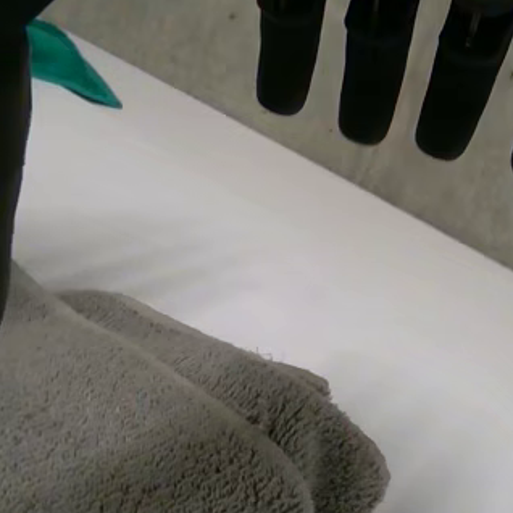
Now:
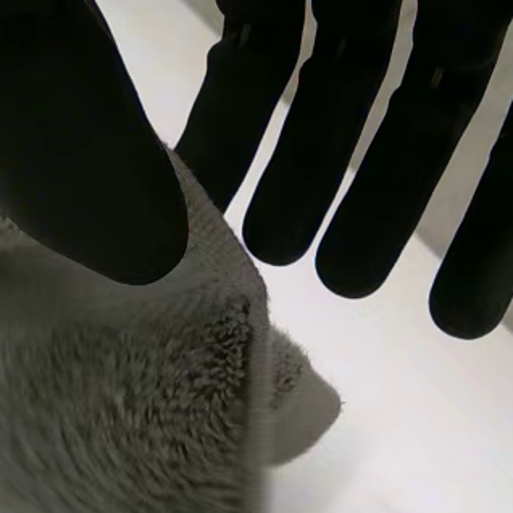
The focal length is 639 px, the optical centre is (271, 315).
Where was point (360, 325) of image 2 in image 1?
out of view
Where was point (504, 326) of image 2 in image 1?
out of view
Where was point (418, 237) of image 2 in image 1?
out of view
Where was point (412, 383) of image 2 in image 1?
out of view
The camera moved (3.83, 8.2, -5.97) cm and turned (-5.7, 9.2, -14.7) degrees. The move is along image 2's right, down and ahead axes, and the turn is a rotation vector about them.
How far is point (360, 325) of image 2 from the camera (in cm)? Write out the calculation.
Same point in image 1: out of view, so can't triangulate
Depth ≈ 42.9 cm
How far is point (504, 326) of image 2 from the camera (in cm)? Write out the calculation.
Same point in image 1: out of view, so can't triangulate
Depth ≈ 63.3 cm
